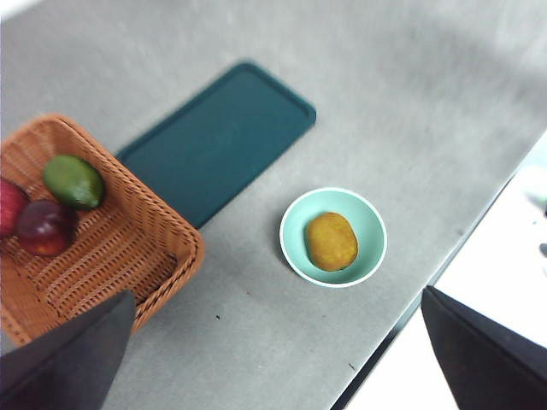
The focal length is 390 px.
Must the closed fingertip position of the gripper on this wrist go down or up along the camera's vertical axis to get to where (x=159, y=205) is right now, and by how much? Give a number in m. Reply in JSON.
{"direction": "up", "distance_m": 0.030}

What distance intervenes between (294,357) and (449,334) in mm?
353

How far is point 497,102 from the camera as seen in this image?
596 millimetres

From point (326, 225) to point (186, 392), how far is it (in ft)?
0.78

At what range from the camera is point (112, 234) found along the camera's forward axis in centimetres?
47.9

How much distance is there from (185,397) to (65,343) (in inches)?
14.44

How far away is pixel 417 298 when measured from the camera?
465 mm

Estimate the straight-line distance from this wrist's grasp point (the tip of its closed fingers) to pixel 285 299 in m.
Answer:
0.34

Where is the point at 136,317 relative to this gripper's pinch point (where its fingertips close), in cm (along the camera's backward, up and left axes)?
(-26.0, -8.1, 14.2)

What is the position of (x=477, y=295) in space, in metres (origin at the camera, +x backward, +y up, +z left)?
(-0.462, -0.107, -0.233)

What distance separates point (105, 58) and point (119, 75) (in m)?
0.05

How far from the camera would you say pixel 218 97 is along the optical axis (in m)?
0.59

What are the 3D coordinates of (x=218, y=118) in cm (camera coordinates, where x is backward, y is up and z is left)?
(-57.1, 12.9, 9.1)

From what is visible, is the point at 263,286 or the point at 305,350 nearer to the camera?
the point at 305,350

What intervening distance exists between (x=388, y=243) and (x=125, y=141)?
1.275 ft

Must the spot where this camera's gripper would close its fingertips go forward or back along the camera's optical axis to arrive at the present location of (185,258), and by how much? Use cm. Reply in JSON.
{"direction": "forward", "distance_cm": 30.6}

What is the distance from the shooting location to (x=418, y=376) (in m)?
0.42

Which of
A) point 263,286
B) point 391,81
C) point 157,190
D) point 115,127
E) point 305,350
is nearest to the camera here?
point 305,350

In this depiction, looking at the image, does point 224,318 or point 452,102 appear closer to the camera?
point 224,318

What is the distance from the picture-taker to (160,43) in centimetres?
64.3

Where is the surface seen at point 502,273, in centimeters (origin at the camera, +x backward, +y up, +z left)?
(-47.3, -8.3, -27.0)

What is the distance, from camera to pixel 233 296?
1.503 feet

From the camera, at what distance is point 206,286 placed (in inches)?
18.20

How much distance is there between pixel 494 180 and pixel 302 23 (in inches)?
15.80

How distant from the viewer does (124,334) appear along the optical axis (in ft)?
0.38

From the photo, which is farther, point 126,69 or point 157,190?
point 126,69

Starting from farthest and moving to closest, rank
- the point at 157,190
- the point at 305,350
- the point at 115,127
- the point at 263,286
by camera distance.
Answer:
the point at 115,127
the point at 157,190
the point at 263,286
the point at 305,350
